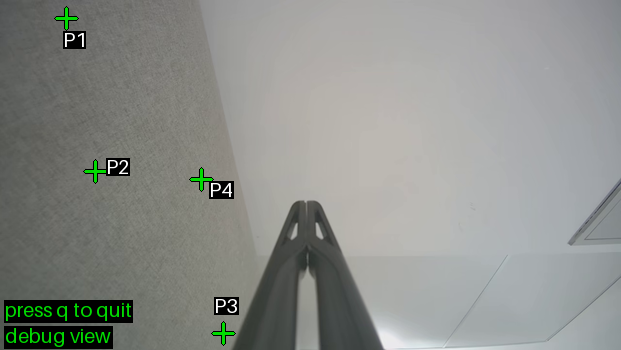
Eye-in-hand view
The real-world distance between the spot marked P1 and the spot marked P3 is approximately 37.2 cm.
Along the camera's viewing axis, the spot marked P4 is 28.0 cm out.
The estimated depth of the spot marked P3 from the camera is 33.4 cm.
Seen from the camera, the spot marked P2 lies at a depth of 14.1 cm.
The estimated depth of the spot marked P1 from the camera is 12.0 cm.
